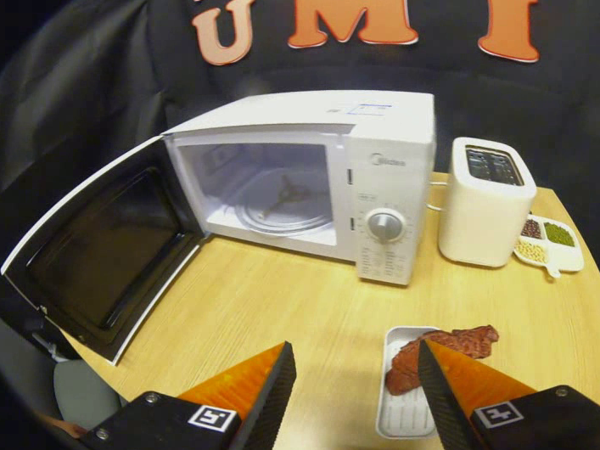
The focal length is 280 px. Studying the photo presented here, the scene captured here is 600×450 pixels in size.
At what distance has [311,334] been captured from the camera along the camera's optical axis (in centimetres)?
33.5

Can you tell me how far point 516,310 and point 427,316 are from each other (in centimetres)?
14.0

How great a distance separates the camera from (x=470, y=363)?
9.3 cm

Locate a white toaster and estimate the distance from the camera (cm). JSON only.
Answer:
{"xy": [485, 210], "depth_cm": 29.8}

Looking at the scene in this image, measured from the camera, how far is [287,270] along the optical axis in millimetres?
439

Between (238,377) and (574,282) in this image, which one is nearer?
(238,377)

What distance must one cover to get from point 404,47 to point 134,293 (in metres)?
0.818

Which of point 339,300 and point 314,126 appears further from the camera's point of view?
point 339,300

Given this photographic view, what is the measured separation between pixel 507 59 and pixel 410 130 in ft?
1.679

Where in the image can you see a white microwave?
[344, 172]

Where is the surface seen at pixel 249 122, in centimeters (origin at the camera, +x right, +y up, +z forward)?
(-7.0, 15.1, 33.7)

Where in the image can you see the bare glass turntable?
(283, 205)

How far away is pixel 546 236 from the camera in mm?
365

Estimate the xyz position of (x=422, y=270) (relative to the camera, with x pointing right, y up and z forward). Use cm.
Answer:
(18.4, -7.9, 38.8)

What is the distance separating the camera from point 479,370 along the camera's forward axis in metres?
0.085

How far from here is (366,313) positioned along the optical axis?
0.345 metres

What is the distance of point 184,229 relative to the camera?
0.518 m

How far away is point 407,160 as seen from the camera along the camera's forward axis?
0.772 ft

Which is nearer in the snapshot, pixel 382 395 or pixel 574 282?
pixel 382 395

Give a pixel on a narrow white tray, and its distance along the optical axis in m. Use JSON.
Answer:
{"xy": [402, 410], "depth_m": 0.215}

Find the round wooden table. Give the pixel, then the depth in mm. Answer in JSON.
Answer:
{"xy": [277, 317], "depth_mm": 367}

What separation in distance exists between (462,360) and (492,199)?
0.887ft
